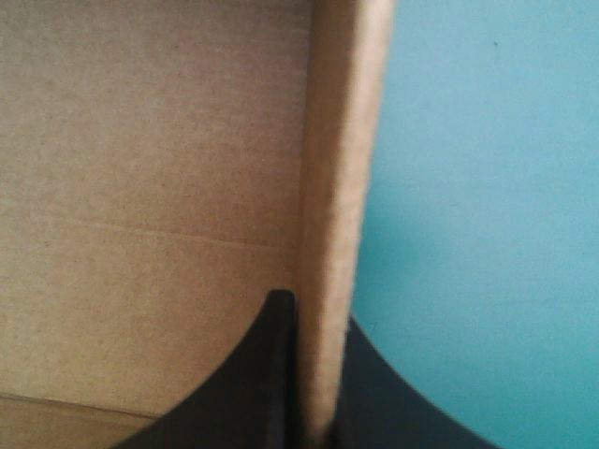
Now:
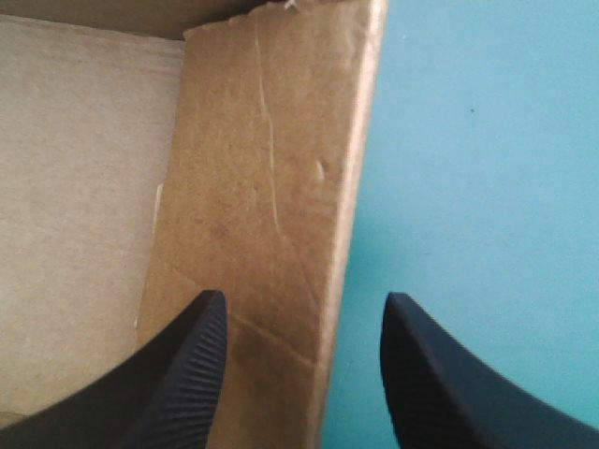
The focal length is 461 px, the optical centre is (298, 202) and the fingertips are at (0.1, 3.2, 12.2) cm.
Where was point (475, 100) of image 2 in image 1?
[499, 32]
